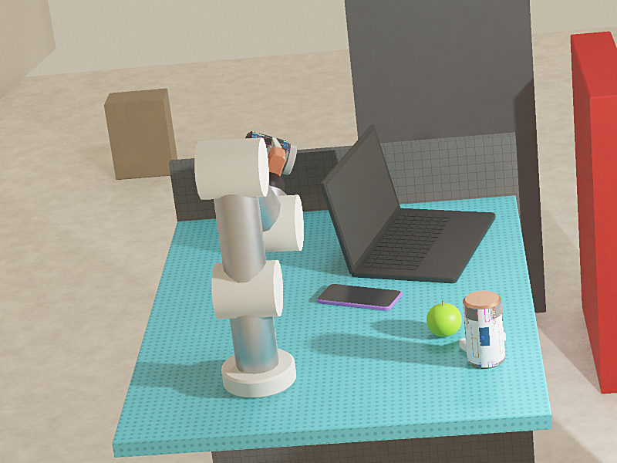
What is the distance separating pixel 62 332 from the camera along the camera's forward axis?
5.355m

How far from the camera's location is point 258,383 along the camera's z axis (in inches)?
113.82

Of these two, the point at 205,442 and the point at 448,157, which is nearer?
the point at 205,442

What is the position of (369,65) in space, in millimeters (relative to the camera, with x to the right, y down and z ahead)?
(174, -476, 4839)

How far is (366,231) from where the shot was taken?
3.388 m

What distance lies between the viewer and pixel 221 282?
9.350ft

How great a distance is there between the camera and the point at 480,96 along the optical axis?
15.952 feet

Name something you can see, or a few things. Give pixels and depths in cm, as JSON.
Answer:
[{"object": "phone", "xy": [359, 297], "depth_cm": 320.4}]

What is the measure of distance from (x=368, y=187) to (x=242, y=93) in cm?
392.1

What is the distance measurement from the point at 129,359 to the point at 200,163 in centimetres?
245.6

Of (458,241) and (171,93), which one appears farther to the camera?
(171,93)

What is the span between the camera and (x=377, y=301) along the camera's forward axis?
10.438 ft

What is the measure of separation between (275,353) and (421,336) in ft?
0.958

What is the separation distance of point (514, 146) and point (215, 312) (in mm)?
1008

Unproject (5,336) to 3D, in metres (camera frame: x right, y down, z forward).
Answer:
(-0.967, 0.333, 5.378)

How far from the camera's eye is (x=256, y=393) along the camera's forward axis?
289.9 cm

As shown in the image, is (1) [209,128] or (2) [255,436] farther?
(1) [209,128]

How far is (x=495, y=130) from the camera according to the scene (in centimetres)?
490.2
